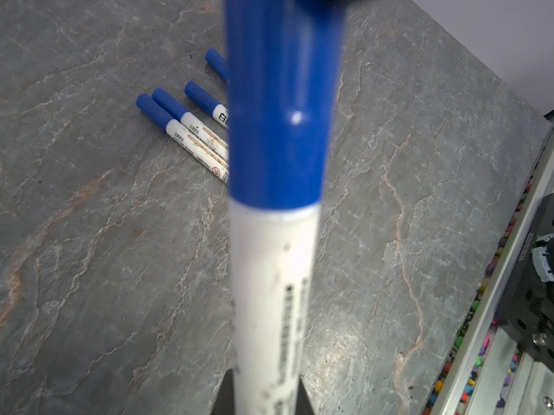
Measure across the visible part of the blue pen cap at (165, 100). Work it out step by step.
Physical span ≈ 3.3 cm
Edge pixels: (153, 90), (182, 115)
Span in the image = √((182 - 153)² + (115 - 90)²) = 38 px
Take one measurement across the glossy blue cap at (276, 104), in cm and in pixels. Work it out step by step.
Physical span ≈ 1.4 cm
Edge pixels: (228, 104), (333, 104)
Span in the image = 333 - 228 = 105 px
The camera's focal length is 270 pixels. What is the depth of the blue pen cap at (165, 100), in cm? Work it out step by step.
Depth = focal length × physical span / span in the image = 270 × 3.3 / 38 = 23.4 cm
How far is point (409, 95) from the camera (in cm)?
33.3
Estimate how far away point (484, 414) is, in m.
0.224
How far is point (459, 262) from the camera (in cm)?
26.5
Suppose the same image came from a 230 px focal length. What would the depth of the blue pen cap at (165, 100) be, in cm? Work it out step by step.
Depth = focal length × physical span / span in the image = 230 × 3.3 / 38 = 20.0 cm
